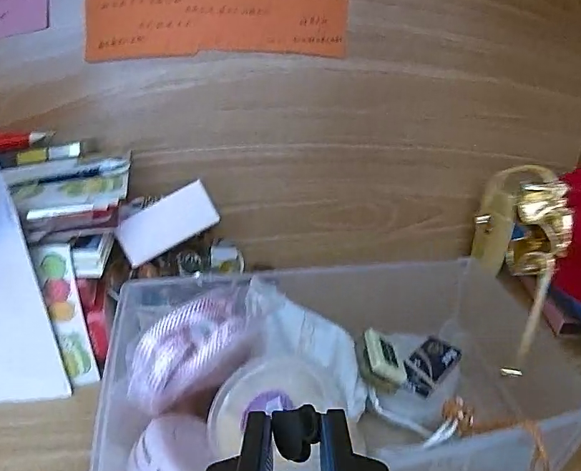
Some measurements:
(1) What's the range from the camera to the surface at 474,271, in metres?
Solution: About 0.307m.
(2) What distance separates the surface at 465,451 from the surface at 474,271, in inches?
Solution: About 6.7in.
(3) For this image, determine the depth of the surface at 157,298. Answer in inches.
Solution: About 11.1in.
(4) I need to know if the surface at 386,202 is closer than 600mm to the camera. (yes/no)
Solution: Yes.
